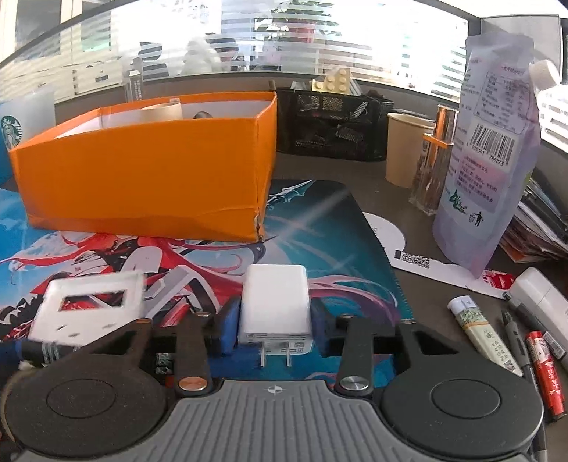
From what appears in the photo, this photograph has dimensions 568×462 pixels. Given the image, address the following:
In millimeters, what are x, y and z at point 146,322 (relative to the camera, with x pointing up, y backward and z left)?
(-32, -84, 48)

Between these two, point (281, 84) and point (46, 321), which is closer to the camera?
point (46, 321)

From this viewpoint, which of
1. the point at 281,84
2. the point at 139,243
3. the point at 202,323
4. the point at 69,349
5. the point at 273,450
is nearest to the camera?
the point at 273,450

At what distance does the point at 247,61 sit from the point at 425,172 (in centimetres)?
37.8

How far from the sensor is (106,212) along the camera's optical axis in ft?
0.691

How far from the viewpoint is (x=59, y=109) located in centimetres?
47.3

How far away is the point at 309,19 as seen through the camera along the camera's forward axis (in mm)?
394

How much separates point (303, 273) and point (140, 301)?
11.3 cm

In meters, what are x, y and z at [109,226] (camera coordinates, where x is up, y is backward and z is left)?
(0.005, -0.222, 0.165)

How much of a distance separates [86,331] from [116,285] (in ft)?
0.151

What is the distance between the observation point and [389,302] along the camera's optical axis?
0.585 feet

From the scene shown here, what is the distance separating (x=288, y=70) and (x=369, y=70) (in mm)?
155

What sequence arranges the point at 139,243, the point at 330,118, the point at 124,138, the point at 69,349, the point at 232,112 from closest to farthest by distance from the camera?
the point at 69,349
the point at 124,138
the point at 139,243
the point at 232,112
the point at 330,118

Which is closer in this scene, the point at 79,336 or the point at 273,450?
the point at 273,450

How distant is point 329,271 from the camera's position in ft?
0.668

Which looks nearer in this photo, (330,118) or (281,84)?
(330,118)

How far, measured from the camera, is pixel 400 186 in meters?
0.353

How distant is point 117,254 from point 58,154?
0.364 ft

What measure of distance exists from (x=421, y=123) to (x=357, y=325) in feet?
1.159

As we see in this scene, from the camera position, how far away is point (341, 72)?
1.439 ft

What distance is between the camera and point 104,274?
0.181 metres

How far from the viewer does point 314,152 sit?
434 mm

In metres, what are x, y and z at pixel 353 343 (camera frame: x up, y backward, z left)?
(-0.033, -0.075, -0.021)
